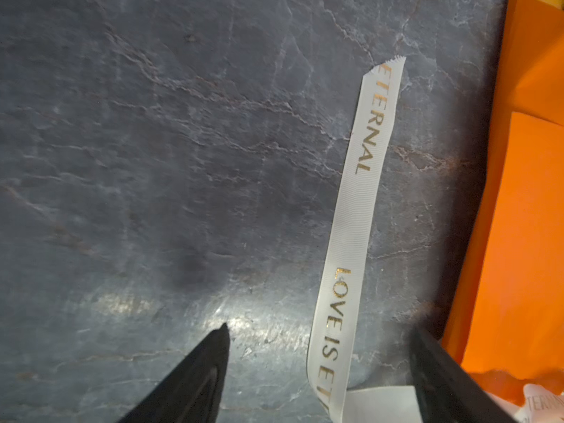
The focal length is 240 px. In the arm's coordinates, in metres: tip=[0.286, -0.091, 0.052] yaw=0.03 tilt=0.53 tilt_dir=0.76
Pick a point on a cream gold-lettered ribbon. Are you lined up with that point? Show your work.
Cream gold-lettered ribbon: at (387, 404)
Spot straight below the gripper: (279, 297)
Error right in the image ≈ 0.079 m
Error up in the image ≈ -0.092 m
Image right, in the arm's axes = (cos(yaw), sin(yaw)) = (cos(0.03), sin(0.03)) = (1.000, 0.030)
Image up, in the arm's axes = (-sin(yaw), cos(yaw)) = (-0.030, 1.000)
Move = error right × image right + error up × image up = 0.079 × (1.000, 0.030) + (-0.092) × (-0.030, 1.000) = (0.082, -0.090) m
Target = tip + move = (0.286, -0.091) + (0.082, -0.090) = (0.368, -0.181) m
Length of the move = √(0.082² + (-0.090)²) = 0.122 m
Lined up (within 0.02 m)? 0.122 ≥ 0.02, so no
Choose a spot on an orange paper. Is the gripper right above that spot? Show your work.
Orange paper: at (556, 260)
Spot straight below the gripper: (279, 297)
Error right in the image ≈ 0.190 m
Error up in the image ≈ 0.006 m
Image right, in the arm's axes = (cos(yaw), sin(yaw)) = (cos(0.03), sin(0.03)) = (1.000, 0.030)
Image up, in the arm's axes = (-sin(yaw), cos(yaw)) = (-0.030, 1.000)
Move = error right × image right + error up × image up = 0.190 × (1.000, 0.030) + 0.006 × (-0.030, 1.000) = (0.190, 0.012) m
Target = tip + move = (0.286, -0.091) + (0.190, 0.012) = (0.476, -0.079) m
Length of the move = √(0.190² + 0.012²) = 0.190 m
Lined up (within 0.02 m)? 0.190 ≥ 0.02, so no
